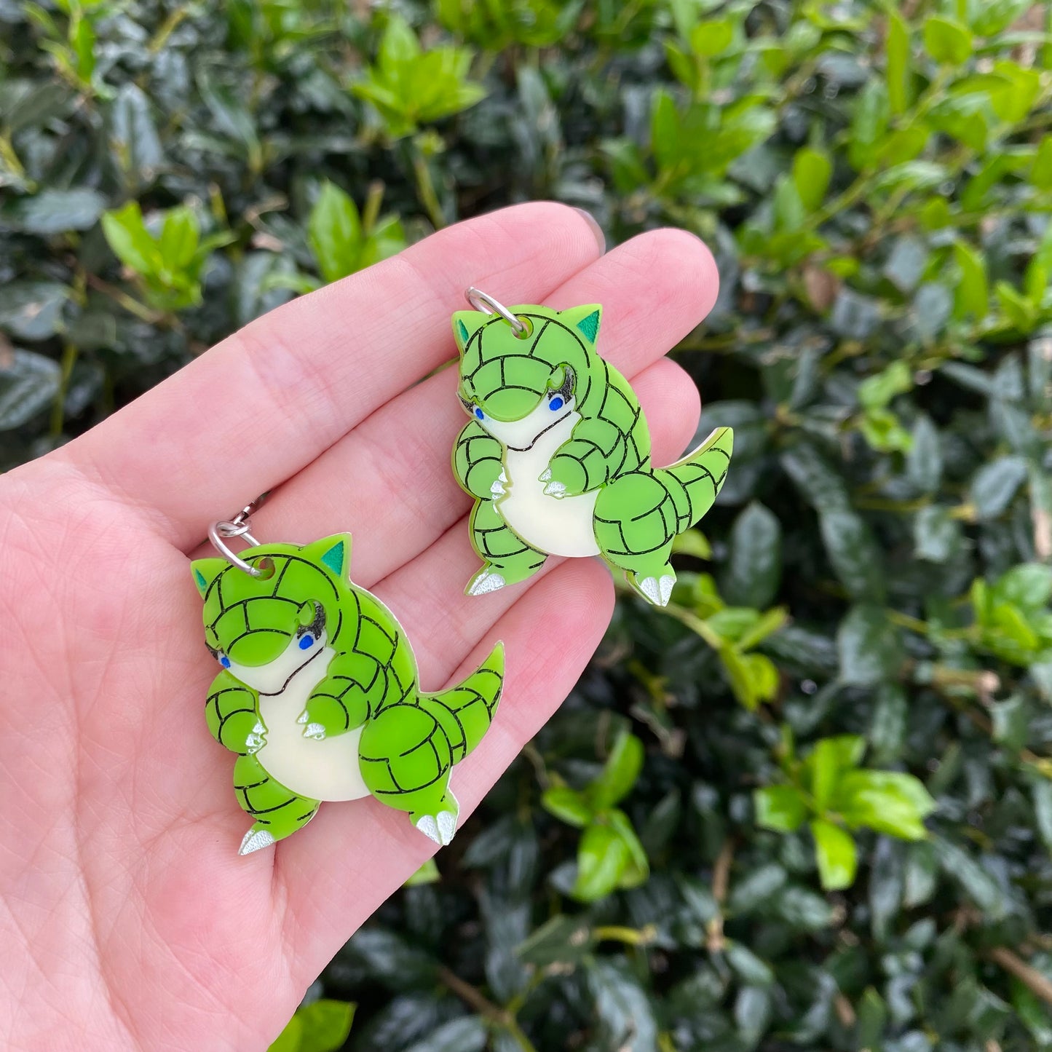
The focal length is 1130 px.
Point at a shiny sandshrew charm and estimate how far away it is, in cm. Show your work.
Location: (327, 693)
Endpoints: (207, 560), (453, 832)
Apparent span = sqrt((453 - 207)^2 + (832 - 560)^2) = 367 px
Physical span ≈ 5.3 cm
Depth = focal length * physical span / apparent span = 1130 * 5.3 / 367 = 16.3 cm
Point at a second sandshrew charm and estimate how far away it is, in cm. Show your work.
Location: (566, 453)
Endpoints: (468, 291), (667, 600)
Apparent span = sqrt((667 - 468)^2 + (600 - 291)^2) = 368 px
Physical span ≈ 5.6 cm
Depth = focal length * physical span / apparent span = 1130 * 5.6 / 368 = 17.2 cm
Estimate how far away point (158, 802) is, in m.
0.162
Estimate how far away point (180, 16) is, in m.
0.211
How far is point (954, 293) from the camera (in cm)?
20.1
